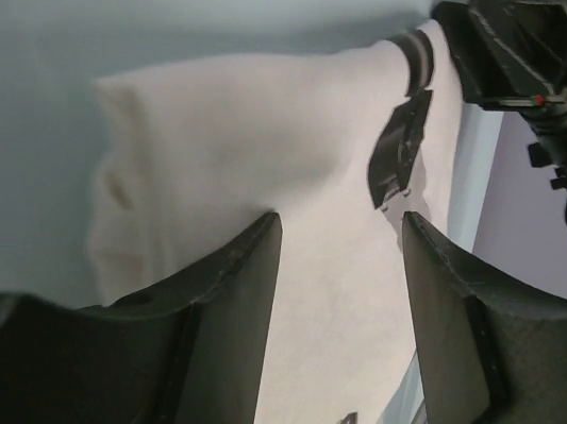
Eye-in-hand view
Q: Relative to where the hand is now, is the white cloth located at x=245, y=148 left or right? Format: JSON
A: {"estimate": "left"}
